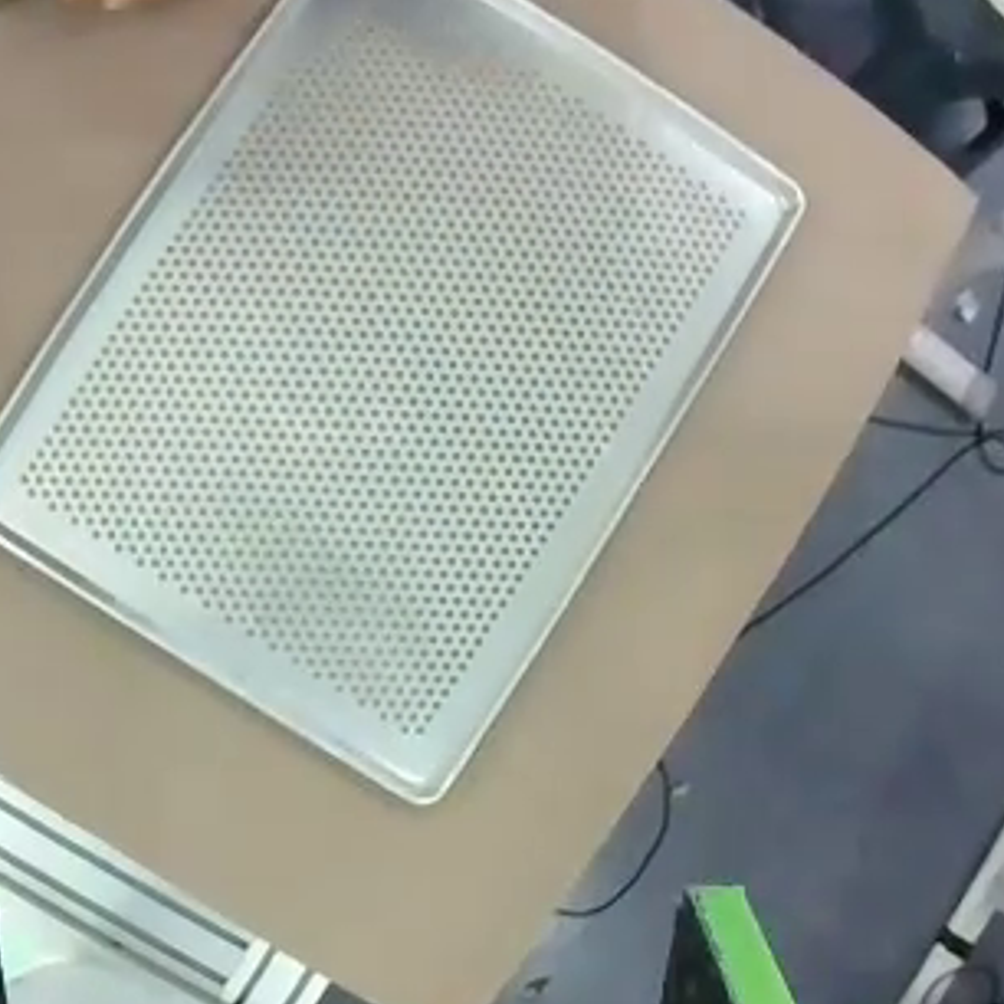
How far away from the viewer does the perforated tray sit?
62.4 centimeters.
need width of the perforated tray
Approximately 30.8 centimeters.
